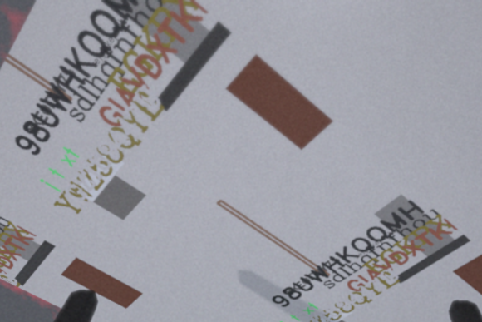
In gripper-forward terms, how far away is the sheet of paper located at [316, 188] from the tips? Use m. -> 0.039 m.
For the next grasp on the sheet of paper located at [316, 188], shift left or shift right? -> Right.
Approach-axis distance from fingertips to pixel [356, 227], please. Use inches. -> 1.6 in.
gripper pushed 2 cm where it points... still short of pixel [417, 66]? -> Yes.
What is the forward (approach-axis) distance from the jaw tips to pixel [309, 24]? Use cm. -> 3.7 cm.
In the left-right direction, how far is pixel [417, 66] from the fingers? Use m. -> Right: 0.039 m.
